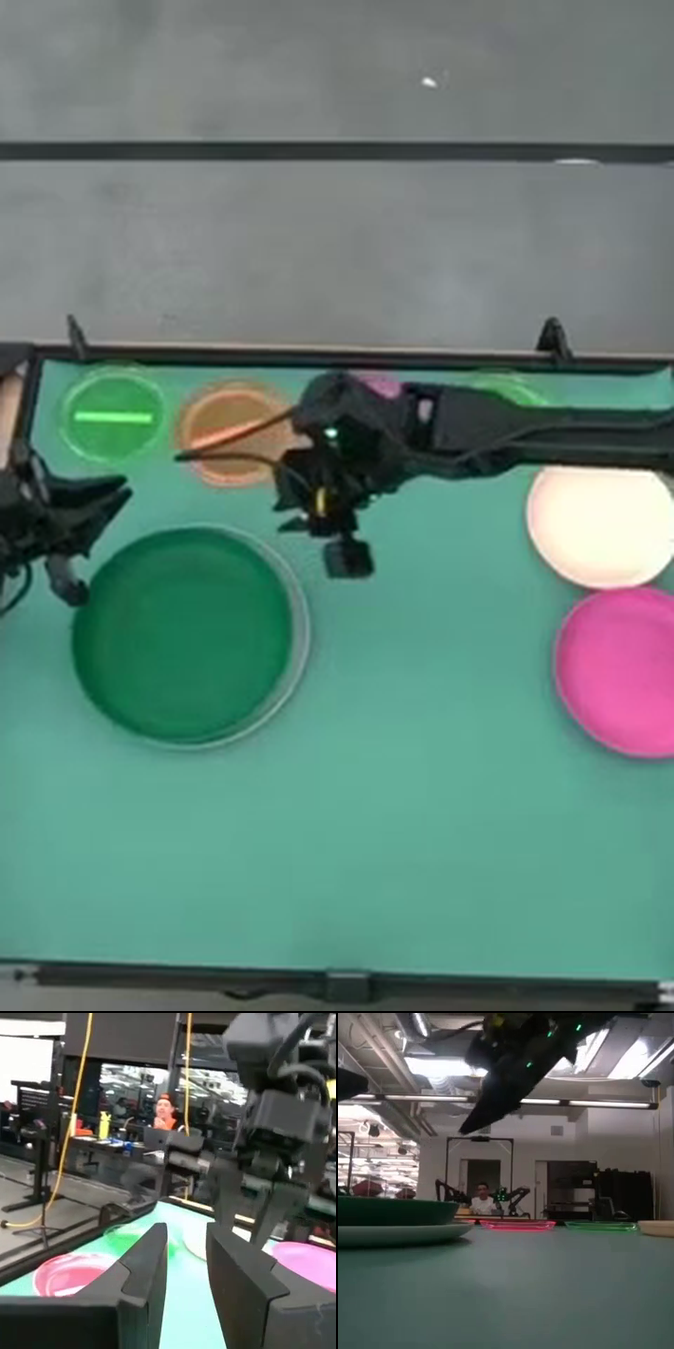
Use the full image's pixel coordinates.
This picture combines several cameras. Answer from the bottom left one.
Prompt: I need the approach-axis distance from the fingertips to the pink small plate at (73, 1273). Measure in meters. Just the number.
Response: 0.289

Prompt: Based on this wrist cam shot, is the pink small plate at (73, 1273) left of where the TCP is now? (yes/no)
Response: Yes.

